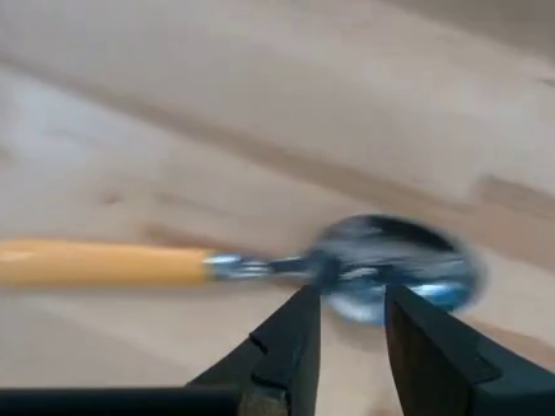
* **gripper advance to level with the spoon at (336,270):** 2 in
